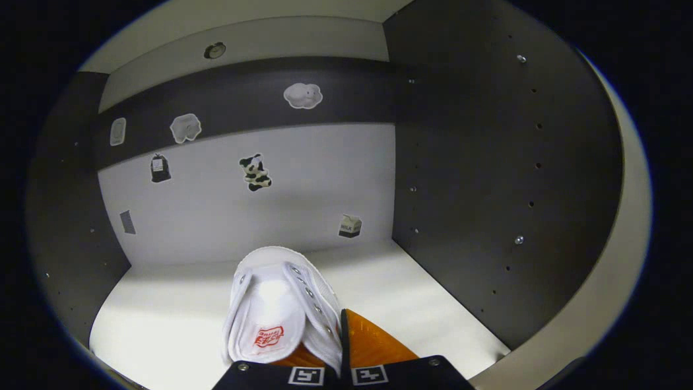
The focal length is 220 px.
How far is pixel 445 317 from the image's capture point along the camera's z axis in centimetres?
17.5

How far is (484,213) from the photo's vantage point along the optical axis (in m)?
0.16

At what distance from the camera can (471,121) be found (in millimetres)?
157

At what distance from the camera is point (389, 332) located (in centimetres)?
16.6

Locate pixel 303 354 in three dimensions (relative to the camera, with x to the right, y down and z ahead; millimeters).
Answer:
(-20, 88, 73)

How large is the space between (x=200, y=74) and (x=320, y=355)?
1.174ft

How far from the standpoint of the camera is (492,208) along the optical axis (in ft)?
0.50

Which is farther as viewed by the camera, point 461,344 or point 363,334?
point 461,344

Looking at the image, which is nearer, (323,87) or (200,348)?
(200,348)

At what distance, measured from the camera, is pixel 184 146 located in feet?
0.72

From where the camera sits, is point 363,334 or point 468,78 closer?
point 363,334

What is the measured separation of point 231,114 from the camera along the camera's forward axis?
0.23 metres

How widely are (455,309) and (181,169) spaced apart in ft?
1.35

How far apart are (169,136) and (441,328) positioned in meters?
0.43

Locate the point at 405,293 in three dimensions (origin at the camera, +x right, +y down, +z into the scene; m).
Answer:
(0.075, 0.136, 0.226)

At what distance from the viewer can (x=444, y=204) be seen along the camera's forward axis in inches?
8.67

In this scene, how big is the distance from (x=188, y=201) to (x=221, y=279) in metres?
0.14

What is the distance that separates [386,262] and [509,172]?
0.23 m

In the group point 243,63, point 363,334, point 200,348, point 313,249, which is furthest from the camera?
point 313,249

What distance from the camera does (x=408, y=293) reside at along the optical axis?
22.5 cm

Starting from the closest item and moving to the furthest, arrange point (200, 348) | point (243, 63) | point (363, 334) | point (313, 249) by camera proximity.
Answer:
point (363, 334), point (200, 348), point (243, 63), point (313, 249)

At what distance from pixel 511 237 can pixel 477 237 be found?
44mm

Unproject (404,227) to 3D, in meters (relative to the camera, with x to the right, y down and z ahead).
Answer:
(0.093, 0.058, 0.323)
